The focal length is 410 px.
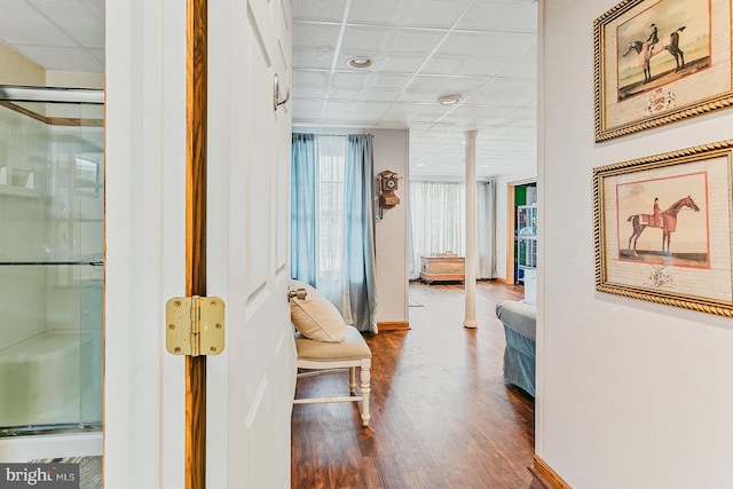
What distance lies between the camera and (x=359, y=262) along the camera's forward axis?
5.03 m

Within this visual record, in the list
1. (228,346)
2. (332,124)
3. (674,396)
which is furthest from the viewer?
(332,124)

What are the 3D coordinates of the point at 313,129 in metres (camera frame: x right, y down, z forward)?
(-0.65, -1.39, 5.02)

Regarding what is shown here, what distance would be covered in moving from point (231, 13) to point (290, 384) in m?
1.40

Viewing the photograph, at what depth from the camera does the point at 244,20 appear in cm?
79

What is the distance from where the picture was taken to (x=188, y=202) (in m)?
0.66

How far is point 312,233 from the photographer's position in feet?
16.3

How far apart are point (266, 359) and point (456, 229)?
9.44 meters

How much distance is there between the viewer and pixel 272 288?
114 cm

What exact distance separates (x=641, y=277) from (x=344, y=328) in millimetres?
1674

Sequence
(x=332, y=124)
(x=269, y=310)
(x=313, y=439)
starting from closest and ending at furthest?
(x=269, y=310)
(x=313, y=439)
(x=332, y=124)

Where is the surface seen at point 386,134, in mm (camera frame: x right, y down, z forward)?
(247, -1355, 5098)

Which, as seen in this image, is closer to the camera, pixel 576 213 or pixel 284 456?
pixel 284 456

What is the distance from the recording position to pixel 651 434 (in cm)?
138

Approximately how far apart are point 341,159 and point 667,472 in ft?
14.1

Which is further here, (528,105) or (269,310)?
(528,105)

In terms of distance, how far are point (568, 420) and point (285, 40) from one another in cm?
191

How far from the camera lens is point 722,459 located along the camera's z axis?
1.14 m

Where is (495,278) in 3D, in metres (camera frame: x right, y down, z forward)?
(3.11, 0.83, 9.99)

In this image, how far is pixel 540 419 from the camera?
1.99 metres

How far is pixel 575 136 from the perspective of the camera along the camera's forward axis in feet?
5.74

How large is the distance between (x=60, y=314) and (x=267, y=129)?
635mm
